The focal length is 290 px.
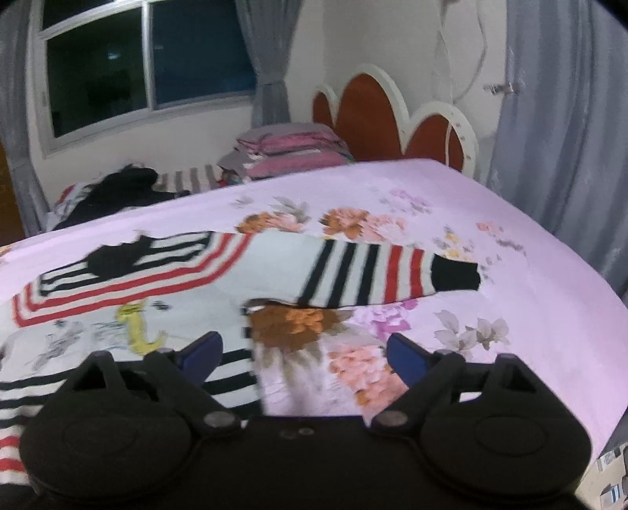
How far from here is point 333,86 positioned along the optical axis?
1681mm

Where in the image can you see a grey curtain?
(561,137)

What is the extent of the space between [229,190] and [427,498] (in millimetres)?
730

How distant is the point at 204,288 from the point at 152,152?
5.841ft

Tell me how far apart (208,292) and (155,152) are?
178.4 centimetres

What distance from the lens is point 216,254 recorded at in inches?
18.28

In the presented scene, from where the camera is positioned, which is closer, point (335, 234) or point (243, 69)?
point (335, 234)

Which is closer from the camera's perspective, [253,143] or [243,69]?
[253,143]

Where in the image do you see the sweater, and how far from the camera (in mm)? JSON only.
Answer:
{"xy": [118, 298], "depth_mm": 382}

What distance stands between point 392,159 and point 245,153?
67.2 centimetres

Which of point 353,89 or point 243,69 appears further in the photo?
point 243,69

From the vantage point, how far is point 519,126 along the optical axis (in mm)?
589

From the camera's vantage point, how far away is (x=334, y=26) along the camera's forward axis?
1455 mm

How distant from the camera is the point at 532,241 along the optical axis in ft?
1.556

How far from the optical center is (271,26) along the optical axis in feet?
4.691

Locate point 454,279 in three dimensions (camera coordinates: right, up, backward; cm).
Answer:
(21.8, -2.0, -39.8)

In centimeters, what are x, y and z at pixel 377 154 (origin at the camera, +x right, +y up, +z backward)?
(33.7, 55.0, -133.3)

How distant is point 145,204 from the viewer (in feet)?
3.866

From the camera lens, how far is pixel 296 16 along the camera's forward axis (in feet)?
4.768
